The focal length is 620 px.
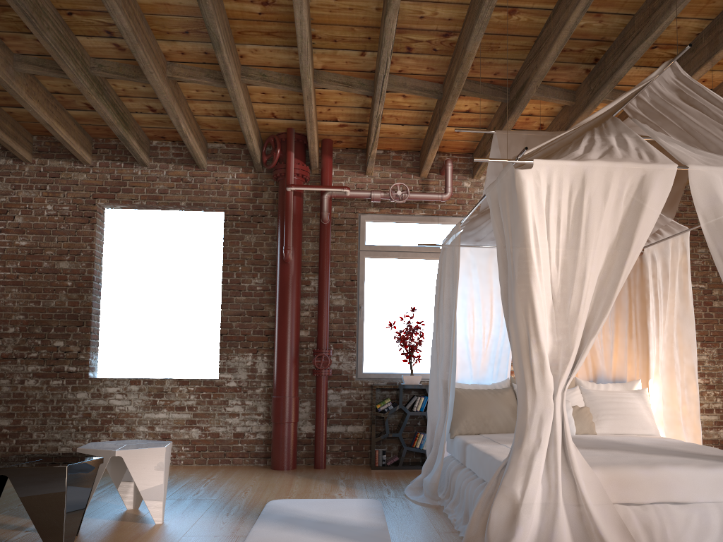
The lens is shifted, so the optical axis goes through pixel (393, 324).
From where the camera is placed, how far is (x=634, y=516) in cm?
325

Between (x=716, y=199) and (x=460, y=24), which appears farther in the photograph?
(x=460, y=24)

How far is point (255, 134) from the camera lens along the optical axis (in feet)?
19.6

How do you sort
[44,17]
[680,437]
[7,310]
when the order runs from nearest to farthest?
[44,17] < [680,437] < [7,310]

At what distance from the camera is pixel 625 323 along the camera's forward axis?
18.2 ft

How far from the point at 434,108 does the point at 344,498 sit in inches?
140

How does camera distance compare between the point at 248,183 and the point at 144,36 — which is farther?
the point at 248,183

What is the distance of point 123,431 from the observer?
20.7 feet

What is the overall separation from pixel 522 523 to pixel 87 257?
5333 millimetres

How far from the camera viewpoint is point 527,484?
3049 mm

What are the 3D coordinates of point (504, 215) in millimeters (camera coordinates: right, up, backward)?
(614, 602, -3429)

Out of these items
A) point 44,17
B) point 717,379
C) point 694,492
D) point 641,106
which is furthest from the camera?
point 717,379

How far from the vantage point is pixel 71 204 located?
643 cm

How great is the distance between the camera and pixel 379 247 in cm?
675

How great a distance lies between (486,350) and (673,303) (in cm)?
155

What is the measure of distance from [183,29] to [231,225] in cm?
228

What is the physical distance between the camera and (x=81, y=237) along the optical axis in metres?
6.41

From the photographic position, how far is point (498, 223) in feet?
11.9

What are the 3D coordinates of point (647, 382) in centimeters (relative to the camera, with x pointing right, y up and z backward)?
(228, -51, -557)

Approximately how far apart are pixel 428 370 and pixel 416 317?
0.59 meters

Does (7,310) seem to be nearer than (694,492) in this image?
No

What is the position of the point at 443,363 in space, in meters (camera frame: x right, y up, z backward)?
(0.41, -0.31, -5.01)

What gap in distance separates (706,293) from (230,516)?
221 inches
